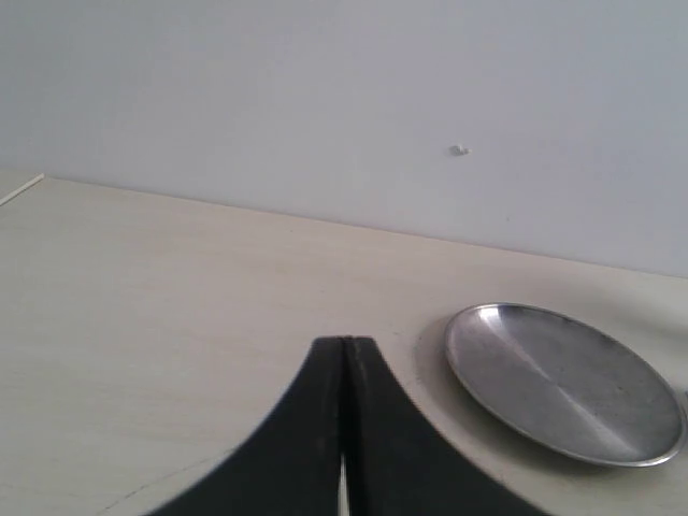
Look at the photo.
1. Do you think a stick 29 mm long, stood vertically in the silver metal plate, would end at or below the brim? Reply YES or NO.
NO
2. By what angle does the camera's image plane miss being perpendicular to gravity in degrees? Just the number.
62
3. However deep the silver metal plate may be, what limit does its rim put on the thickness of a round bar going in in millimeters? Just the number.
182
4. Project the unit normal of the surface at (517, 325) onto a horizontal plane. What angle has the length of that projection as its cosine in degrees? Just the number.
72
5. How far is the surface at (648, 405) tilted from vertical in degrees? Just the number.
73
